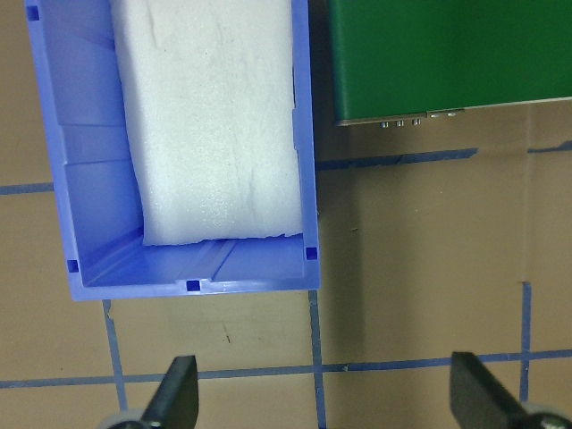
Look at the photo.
Depth-wise, of pixel (170, 115) and pixel (475, 349), the nearer is pixel (170, 115).
